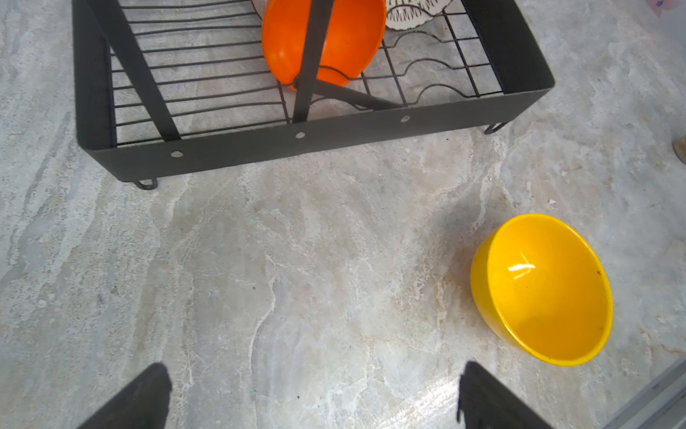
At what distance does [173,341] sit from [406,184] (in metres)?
0.25

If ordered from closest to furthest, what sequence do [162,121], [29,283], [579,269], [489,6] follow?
[162,121], [29,283], [579,269], [489,6]

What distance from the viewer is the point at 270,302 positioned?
0.26m

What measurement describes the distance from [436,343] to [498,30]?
31.6 centimetres

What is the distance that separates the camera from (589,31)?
0.46 m

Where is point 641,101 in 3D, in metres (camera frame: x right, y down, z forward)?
(0.402, -0.144, 0.444)

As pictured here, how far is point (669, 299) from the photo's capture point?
0.36 metres

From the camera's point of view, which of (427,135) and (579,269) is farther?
(427,135)

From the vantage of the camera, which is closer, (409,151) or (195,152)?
(195,152)

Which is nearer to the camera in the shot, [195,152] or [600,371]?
[195,152]

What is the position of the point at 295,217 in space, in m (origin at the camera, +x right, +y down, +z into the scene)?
(-0.047, 0.003, 0.281)

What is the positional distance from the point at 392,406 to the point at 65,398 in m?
0.25

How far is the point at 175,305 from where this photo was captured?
23.6 centimetres

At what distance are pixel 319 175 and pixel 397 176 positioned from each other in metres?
0.08

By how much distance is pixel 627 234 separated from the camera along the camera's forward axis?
1.223 feet

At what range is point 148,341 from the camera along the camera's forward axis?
0.23 m

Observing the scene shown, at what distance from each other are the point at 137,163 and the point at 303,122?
12.9 centimetres

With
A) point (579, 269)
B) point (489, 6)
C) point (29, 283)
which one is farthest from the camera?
point (489, 6)

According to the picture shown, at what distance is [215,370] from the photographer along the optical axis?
0.762 ft

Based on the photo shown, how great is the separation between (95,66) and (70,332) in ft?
0.64

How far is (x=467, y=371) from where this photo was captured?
9.6 cm

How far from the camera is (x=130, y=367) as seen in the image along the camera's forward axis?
21.8 centimetres

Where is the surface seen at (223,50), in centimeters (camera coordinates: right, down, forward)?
(-13.0, -16.6, 30.7)
